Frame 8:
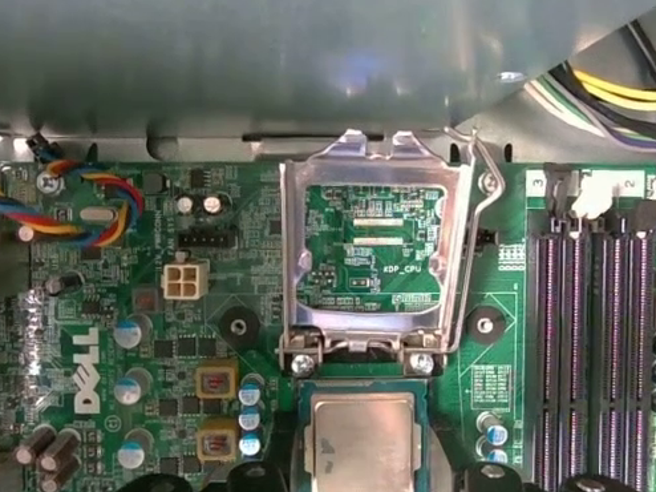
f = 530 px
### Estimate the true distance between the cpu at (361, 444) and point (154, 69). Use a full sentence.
Measured in 3D, the distance from the cpu at (361, 444) to point (154, 69) is 11.7 cm.

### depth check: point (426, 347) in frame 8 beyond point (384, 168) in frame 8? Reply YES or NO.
YES

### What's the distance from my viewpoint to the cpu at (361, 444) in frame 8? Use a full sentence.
From the lens, the cpu at (361, 444) in frame 8 is about 15.4 cm away.

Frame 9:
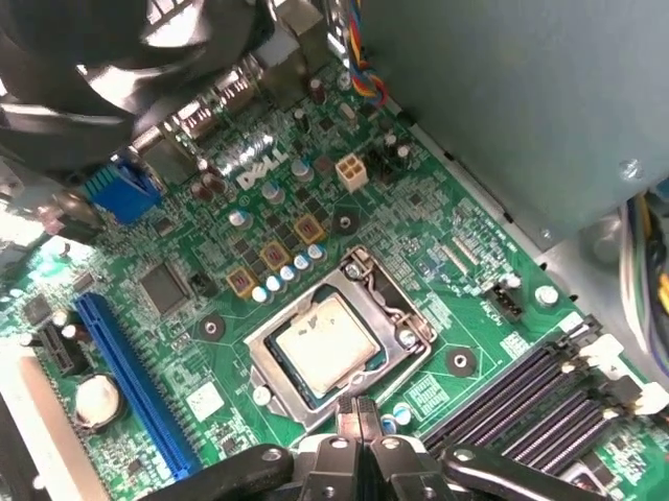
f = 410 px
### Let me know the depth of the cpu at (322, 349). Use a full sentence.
Seen from the camera, the cpu at (322, 349) lies at a depth of 16.7 cm.

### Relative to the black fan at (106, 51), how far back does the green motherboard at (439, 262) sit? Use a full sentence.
Compared with the black fan at (106, 51), the green motherboard at (439, 262) is farther from the lens by 6.0 cm.

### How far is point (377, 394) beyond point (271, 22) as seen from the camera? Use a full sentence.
The depth gap between point (271, 22) and the farther point (377, 394) is 2.3 cm.

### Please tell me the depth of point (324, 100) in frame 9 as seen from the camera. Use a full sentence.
Looking through the camera, point (324, 100) in frame 9 is about 19.7 cm away.

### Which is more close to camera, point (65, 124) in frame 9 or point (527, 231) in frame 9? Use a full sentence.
Of point (65, 124) in frame 9 and point (527, 231) in frame 9, nearest the camera position is point (65, 124) in frame 9.

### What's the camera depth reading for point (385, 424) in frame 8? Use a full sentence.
Relative to the camera, point (385, 424) in frame 8 sits at a depth of 15.4 cm.

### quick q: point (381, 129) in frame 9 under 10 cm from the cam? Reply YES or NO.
NO

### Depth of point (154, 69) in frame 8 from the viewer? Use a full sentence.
Measured from the camera, point (154, 69) in frame 8 is 8.5 cm away.

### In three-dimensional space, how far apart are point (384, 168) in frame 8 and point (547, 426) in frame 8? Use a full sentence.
In the real scene, point (384, 168) in frame 8 and point (547, 426) in frame 8 are separated by 9.5 cm, point to point.

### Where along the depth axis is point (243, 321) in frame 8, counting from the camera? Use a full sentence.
From where the picture was taken, point (243, 321) in frame 8 is about 16.0 cm away.

